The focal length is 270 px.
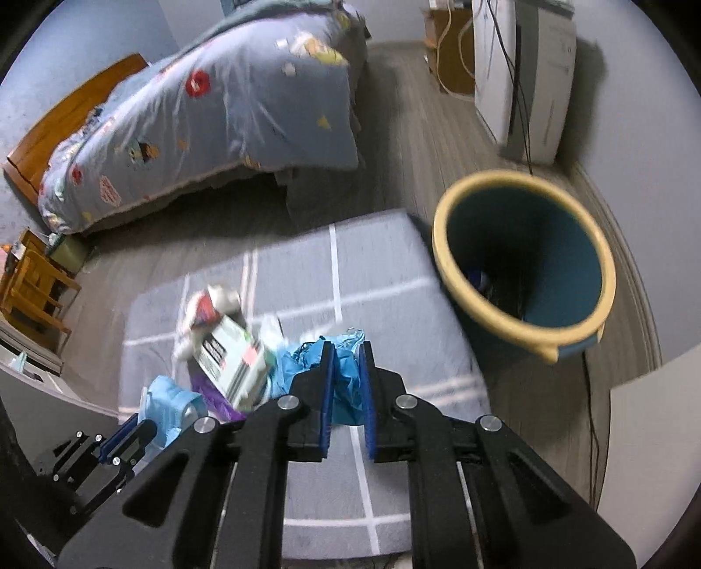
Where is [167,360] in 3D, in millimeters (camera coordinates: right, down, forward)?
(-263, 108, 320)

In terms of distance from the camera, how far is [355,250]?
34.2 centimetres

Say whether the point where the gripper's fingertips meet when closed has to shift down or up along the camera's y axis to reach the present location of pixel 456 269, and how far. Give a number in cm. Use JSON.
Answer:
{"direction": "up", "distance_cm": 5.4}

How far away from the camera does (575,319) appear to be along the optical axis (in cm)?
27.1

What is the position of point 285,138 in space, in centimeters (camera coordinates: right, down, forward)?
(-13.1, -31.4, 49.8)

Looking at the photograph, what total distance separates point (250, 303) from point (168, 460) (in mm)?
302

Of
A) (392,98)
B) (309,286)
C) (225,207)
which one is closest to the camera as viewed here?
(309,286)

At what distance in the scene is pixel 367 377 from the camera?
0.310ft

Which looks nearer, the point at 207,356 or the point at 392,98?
the point at 207,356

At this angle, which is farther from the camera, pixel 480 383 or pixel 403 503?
pixel 480 383

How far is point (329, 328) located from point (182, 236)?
815mm

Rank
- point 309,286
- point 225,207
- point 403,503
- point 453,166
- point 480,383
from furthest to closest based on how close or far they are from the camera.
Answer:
point 225,207 > point 453,166 > point 309,286 > point 480,383 > point 403,503

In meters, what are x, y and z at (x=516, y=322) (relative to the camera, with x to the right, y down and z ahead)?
(0.162, 0.034, 0.220)

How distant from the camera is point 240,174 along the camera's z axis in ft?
2.130

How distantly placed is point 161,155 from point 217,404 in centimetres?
72.3

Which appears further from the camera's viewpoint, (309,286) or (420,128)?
(420,128)

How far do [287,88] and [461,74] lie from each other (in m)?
1.083

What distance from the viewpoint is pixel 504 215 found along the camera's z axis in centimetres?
36.1

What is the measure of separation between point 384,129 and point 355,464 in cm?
106.1

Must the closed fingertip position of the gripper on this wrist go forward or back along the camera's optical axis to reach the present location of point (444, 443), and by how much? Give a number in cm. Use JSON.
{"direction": "back", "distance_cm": 7.0}

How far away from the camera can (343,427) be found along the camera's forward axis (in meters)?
0.240

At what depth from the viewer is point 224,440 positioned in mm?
65

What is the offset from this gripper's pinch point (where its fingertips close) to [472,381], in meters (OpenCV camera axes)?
(0.122, 0.057, 0.104)

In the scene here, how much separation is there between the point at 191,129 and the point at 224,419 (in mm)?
652

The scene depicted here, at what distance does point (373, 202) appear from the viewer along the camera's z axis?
0.708 meters

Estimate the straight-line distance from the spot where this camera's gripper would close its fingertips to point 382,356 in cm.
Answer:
14.8

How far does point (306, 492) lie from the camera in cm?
21.0
